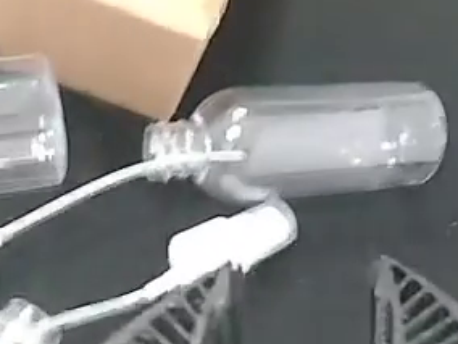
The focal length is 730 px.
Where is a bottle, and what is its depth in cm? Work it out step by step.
Pixel: (292, 142)
Opposite edges: (144, 148), (445, 138)
Size in the image = sqrt((445 - 144)**2 + (148 - 138)**2) = 301 px
True size ~ 11.5 cm
Depth = focal length * true size / size in the image = 730 * 11.5 / 301 = 27.9 cm
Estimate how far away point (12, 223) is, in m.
0.225
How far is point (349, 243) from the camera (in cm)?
27.6
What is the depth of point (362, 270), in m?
0.272
